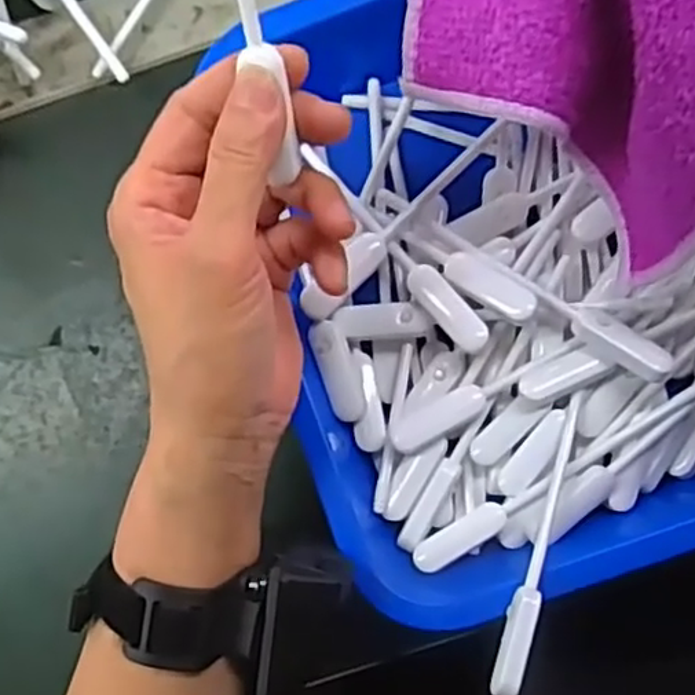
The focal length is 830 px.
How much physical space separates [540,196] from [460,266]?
0.05 metres

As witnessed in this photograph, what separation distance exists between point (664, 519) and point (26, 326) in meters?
0.31

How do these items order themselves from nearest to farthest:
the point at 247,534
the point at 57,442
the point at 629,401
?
the point at 247,534
the point at 629,401
the point at 57,442

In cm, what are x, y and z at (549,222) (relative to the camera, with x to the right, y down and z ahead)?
(8.9, -5.1, 37.3)

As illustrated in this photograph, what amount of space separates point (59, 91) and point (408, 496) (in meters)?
0.25

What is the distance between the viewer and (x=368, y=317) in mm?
374

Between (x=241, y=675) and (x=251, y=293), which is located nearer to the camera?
(x=251, y=293)

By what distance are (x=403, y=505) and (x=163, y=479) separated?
114 millimetres

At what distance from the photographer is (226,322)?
28.5 cm

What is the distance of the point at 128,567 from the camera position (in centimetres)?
31.3

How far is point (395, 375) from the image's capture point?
0.38 meters

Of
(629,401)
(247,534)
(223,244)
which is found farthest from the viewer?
(629,401)

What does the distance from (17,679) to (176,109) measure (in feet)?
0.90

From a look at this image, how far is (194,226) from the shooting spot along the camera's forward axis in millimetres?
286

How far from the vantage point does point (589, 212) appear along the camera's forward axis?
14.47 inches

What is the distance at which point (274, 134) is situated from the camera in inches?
11.50

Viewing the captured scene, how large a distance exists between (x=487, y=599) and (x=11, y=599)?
0.755 feet

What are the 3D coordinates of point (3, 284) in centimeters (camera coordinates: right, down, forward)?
(-16.3, -2.6, 42.2)

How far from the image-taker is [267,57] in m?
0.29

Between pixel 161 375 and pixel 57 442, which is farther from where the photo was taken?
pixel 57 442

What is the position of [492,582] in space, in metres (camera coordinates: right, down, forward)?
(0.063, 0.103, 0.346)

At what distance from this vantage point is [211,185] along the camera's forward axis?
286mm

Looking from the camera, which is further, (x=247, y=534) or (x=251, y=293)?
(x=247, y=534)
